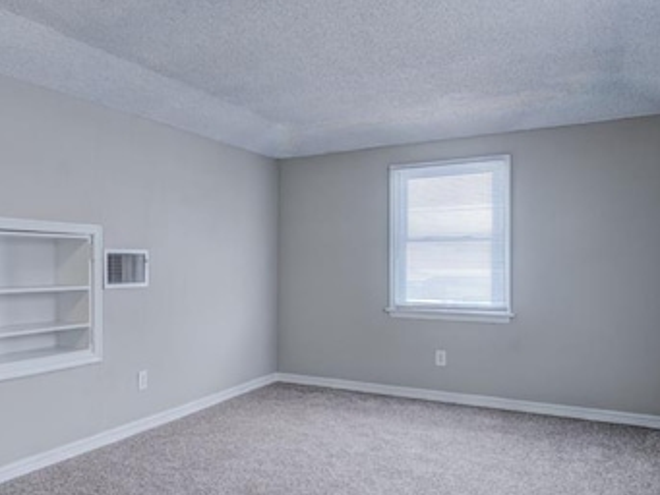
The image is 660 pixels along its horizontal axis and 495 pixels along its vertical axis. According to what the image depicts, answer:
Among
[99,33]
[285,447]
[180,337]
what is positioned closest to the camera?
[99,33]

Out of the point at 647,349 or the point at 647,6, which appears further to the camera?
the point at 647,349

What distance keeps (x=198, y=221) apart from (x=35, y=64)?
6.14 feet

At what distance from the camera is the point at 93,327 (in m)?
3.68

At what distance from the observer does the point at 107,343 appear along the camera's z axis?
3804mm

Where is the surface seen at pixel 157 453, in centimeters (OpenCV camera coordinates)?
(-103, 124, 355)

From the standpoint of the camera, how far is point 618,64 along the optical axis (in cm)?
367

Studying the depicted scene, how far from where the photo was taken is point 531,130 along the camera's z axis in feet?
16.5

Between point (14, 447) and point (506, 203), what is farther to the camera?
point (506, 203)

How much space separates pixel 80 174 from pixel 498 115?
9.54 ft

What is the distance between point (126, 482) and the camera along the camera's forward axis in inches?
121

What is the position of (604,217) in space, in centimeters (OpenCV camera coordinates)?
(195, -21, 479)

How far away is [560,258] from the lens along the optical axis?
4907 millimetres

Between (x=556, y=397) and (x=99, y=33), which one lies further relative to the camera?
(x=556, y=397)

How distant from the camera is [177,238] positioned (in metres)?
4.48

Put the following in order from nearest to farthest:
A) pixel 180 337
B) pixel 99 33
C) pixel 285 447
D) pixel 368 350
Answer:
pixel 99 33
pixel 285 447
pixel 180 337
pixel 368 350

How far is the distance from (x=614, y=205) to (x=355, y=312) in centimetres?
215

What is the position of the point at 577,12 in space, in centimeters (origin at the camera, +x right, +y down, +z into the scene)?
(107, -103, 294)

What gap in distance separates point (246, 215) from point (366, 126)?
1305 mm

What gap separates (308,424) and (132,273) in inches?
64.1

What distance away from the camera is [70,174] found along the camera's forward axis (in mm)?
3539

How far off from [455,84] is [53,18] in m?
2.35

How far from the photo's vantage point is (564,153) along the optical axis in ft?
16.2
